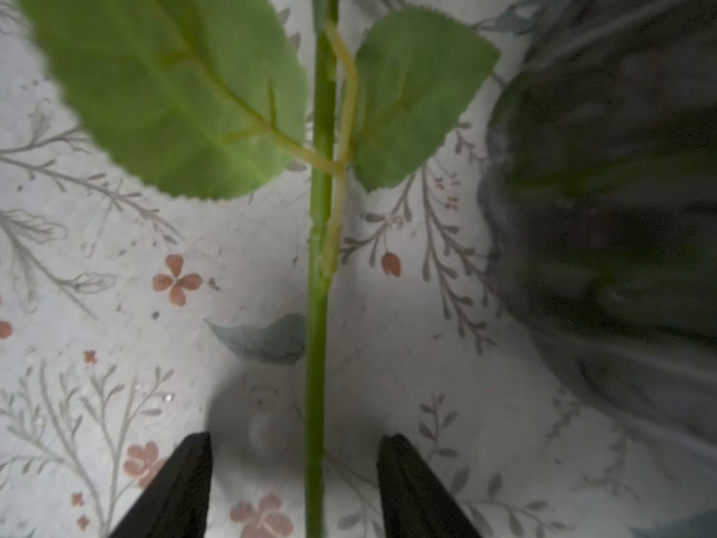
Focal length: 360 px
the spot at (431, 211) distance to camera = 0.10 metres
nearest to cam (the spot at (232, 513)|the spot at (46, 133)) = the spot at (46, 133)
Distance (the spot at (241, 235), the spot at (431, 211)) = 0.05 metres
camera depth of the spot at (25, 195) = 0.08 metres
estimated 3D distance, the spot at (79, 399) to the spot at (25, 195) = 0.05 metres
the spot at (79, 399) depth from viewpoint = 0.09 metres
